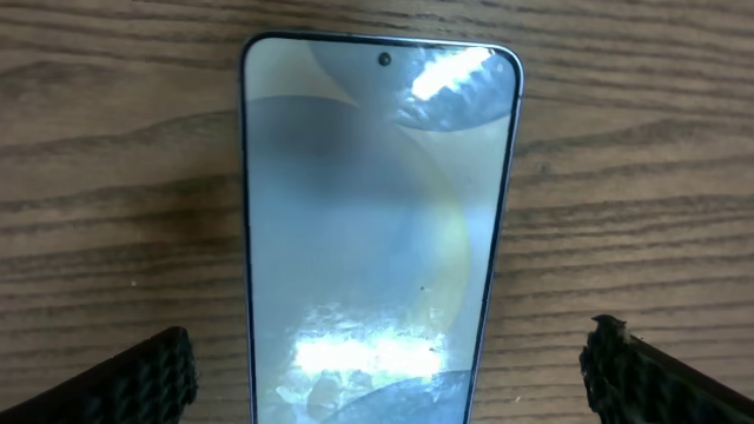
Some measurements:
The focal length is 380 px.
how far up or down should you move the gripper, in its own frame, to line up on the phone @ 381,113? 51 millimeters up
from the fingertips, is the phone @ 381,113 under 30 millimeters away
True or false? false
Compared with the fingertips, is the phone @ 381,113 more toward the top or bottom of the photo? top
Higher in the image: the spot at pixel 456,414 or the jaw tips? the jaw tips
